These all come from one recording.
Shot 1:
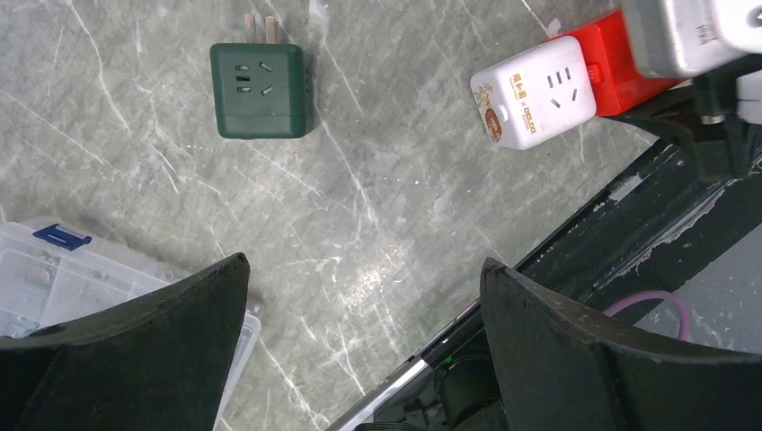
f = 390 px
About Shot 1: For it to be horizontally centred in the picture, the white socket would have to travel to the left.
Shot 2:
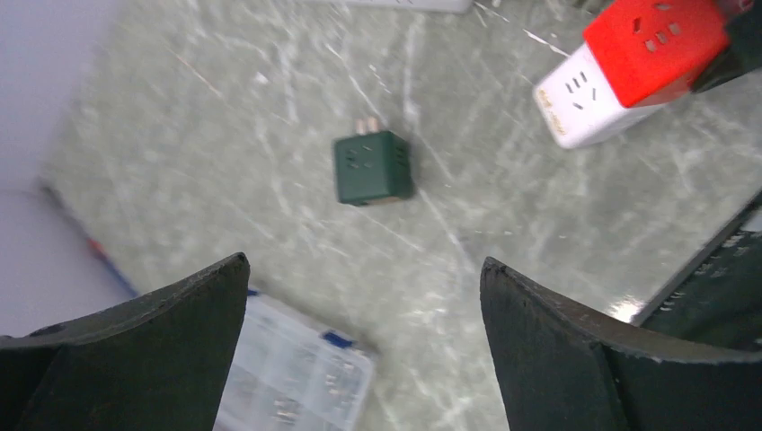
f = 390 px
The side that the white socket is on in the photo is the right.
